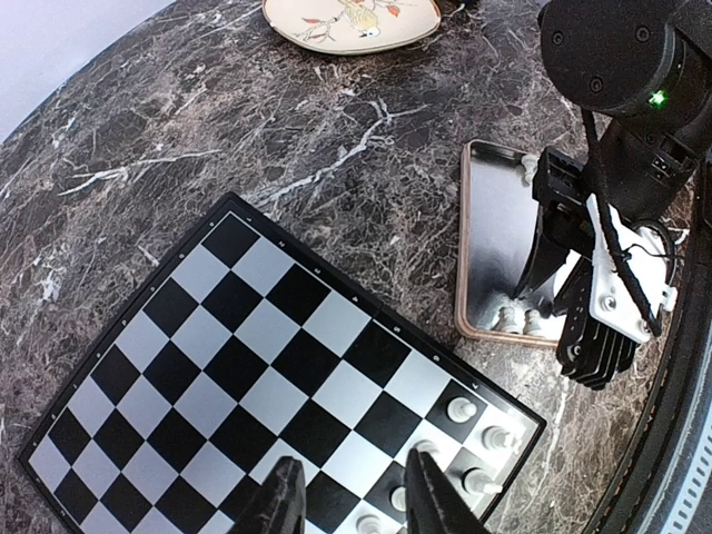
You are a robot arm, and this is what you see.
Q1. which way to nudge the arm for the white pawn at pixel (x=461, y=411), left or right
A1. right

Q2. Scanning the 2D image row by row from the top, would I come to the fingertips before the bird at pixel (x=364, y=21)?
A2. no

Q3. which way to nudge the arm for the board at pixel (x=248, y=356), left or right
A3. left

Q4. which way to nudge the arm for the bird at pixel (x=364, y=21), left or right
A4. right

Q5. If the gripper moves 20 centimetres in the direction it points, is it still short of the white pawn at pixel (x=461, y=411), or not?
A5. no

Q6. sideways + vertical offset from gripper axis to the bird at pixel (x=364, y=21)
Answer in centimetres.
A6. right 1.5, up 19.1

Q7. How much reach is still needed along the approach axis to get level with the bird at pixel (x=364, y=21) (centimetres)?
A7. 38.6

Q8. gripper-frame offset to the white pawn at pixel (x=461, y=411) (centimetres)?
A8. right 6.8, down 8.3, forward 10.2

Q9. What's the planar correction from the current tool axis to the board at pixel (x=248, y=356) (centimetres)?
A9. left 6.5, down 5.8

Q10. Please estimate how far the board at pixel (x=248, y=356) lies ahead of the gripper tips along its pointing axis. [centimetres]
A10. 12.6

